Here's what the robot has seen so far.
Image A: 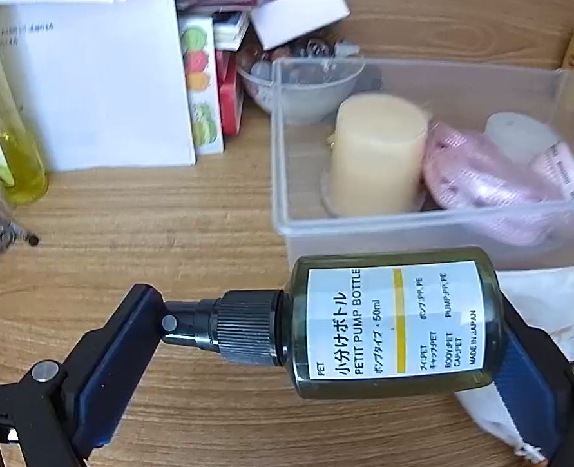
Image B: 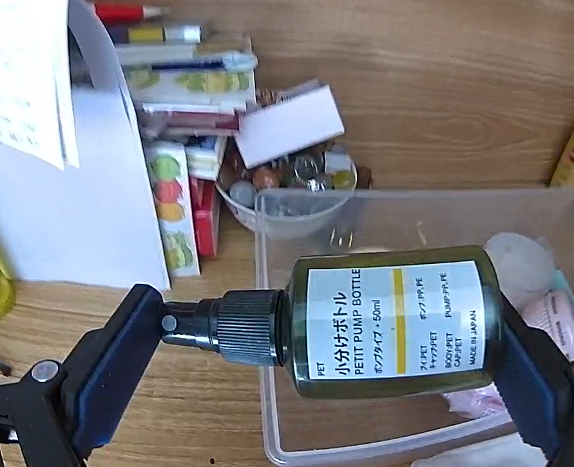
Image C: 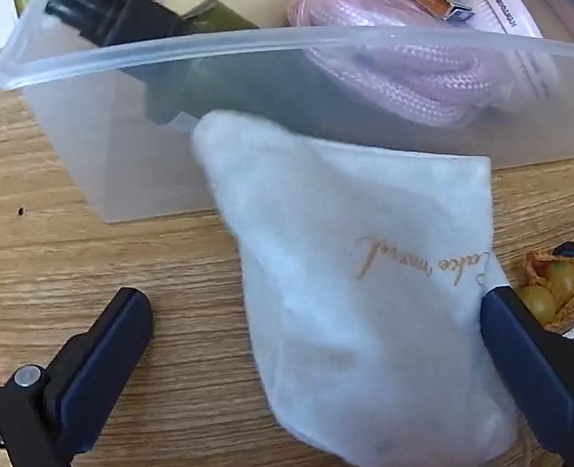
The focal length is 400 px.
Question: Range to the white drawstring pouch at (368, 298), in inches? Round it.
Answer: Seen from the camera, the white drawstring pouch at (368, 298) lies at a depth of 3 in.

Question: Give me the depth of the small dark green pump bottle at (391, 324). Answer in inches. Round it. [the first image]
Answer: The depth of the small dark green pump bottle at (391, 324) is 3 in.

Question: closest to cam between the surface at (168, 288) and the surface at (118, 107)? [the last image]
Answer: Of the surface at (168, 288) and the surface at (118, 107), the camera is closer to the surface at (118, 107).

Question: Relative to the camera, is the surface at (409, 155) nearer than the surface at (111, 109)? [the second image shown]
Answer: no

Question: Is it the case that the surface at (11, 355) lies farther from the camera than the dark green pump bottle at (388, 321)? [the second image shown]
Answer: yes

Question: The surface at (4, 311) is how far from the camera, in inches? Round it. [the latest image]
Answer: In camera coordinates, the surface at (4, 311) has a depth of 4 in.

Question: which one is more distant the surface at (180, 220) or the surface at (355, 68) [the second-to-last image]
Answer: Depth comparison of the surface at (180, 220) and the surface at (355, 68): the farther is the surface at (355, 68).

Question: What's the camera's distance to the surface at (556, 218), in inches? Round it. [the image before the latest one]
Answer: The range from the camera to the surface at (556, 218) is 11 in.

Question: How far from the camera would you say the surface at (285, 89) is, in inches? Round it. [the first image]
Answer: The estimated depth of the surface at (285, 89) from the camera is 11 in.

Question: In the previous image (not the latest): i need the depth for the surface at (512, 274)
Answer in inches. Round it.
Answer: The surface at (512, 274) sits 10 in from the camera.

